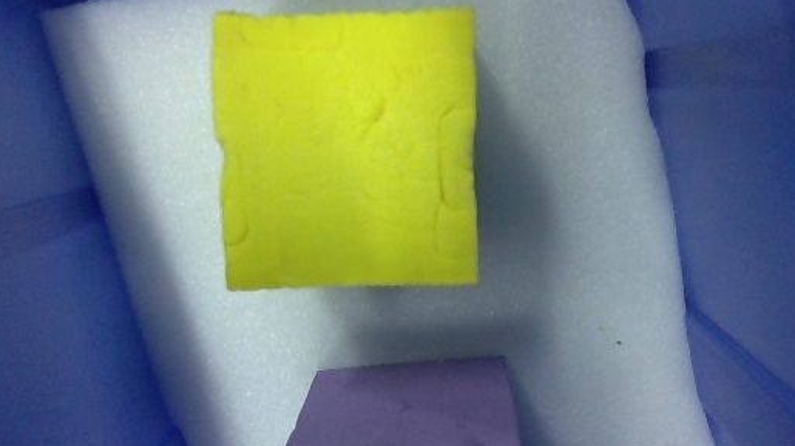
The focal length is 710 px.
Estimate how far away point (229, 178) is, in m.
0.16
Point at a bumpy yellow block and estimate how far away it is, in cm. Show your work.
Position in the image: (346, 110)
Edges: (342, 15), (348, 285)
Size in the image = sqrt((348 - 342)^2 + (285 - 15)^2) = 270 px
True size ≈ 6.0 cm
Distance = focal length * true size / size in the image = 710 * 6.0 / 270 = 15.8 cm
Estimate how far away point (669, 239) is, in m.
0.23
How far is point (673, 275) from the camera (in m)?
0.23
